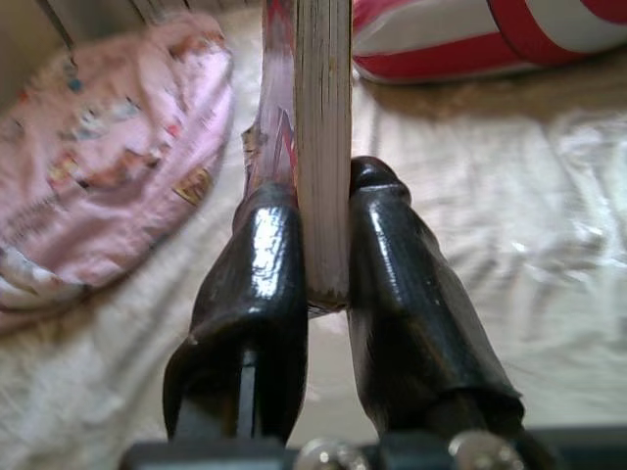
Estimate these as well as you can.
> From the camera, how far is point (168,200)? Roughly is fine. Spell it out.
Sixty-four centimetres.
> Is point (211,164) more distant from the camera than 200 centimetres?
No.
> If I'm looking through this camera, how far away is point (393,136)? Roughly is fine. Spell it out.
Sixty-eight centimetres.
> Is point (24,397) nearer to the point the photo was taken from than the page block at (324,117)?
No.
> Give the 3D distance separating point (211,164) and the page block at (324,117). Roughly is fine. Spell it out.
Sixty-seven centimetres.
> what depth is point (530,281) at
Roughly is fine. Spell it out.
Forty-four centimetres.
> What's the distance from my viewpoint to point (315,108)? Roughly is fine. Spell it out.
Seven centimetres.
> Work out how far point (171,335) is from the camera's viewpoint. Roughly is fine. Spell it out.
Fifty centimetres.
